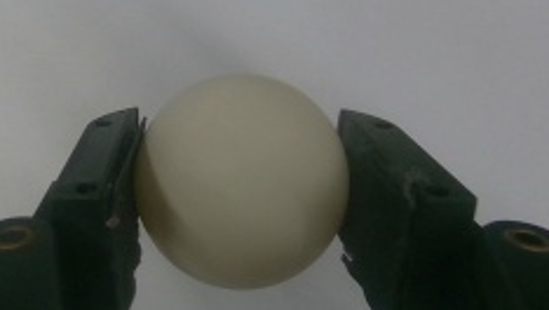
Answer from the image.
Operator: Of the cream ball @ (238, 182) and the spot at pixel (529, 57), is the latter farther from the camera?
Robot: Yes
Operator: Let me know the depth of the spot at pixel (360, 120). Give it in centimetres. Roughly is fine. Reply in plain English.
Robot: Somewhere near 10 cm.
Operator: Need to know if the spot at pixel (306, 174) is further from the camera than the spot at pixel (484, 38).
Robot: No
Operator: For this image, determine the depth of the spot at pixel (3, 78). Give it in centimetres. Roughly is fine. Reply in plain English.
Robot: Looks like 20 cm.
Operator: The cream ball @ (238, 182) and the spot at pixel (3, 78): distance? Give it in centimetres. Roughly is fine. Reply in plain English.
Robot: I get 16 cm.
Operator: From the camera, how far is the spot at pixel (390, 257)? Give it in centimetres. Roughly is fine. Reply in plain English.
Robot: That's 8 cm.
